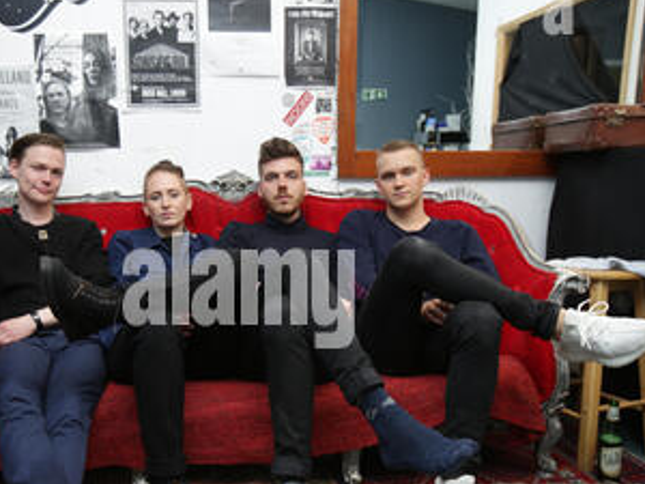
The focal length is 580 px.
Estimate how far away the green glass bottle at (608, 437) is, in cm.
177.0
